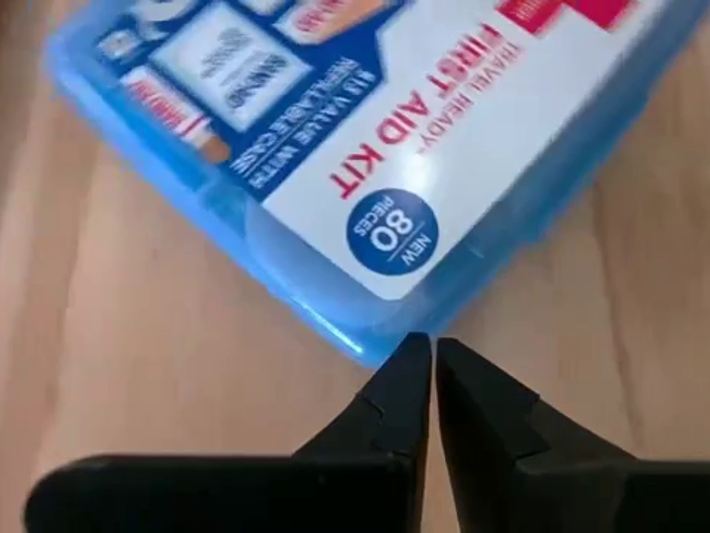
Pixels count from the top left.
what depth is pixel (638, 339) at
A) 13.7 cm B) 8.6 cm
A)

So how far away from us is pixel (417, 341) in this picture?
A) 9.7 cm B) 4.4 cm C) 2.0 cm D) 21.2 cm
A)

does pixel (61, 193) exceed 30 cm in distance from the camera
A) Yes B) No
B)

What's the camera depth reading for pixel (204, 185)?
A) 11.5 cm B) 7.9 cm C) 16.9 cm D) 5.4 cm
A)

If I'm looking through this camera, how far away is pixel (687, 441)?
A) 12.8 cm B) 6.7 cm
A)

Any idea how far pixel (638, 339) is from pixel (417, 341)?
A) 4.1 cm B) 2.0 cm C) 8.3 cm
C)

